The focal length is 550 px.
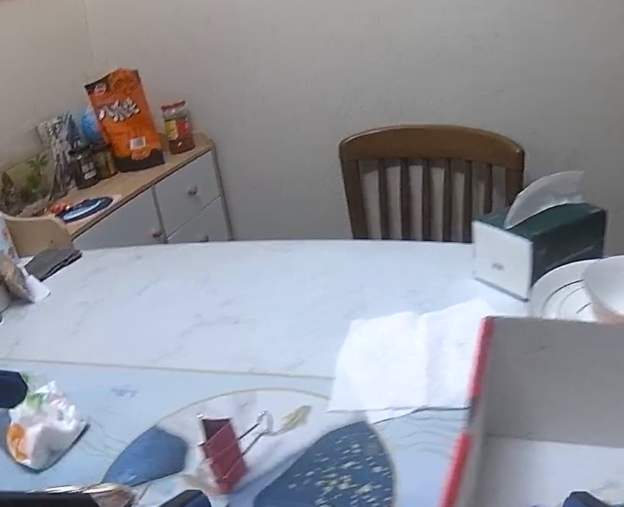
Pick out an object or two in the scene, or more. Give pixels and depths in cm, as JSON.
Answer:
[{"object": "crumpled wrapper", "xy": [38, 429], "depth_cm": 43.6}, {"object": "white paper napkin", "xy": [408, 363], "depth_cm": 48.8}, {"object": "tissue box", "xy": [537, 248], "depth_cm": 53.6}, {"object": "red binder clip", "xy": [223, 451], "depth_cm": 37.7}, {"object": "wooden chair", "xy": [430, 181], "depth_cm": 133.2}]

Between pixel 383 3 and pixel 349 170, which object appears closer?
pixel 383 3

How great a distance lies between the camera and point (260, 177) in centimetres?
149.0

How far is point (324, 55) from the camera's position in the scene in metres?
1.297

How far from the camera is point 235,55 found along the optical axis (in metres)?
1.362

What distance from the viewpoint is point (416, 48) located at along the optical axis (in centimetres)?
122.6

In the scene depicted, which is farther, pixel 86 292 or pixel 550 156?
pixel 550 156

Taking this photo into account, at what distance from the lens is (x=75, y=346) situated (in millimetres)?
634

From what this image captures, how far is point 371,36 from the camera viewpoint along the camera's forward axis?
1.244m

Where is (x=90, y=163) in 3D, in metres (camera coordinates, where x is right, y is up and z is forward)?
(-0.560, 0.247, 1.315)

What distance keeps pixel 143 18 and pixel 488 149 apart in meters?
0.974

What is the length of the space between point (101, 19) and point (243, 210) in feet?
2.371

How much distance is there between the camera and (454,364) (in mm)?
475

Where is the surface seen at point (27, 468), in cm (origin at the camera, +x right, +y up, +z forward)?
(-27.6, -18.4, 44.2)

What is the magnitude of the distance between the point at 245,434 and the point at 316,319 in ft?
0.597

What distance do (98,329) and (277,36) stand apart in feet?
3.021

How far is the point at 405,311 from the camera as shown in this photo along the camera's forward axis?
22.83 inches

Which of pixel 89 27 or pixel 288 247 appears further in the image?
pixel 89 27
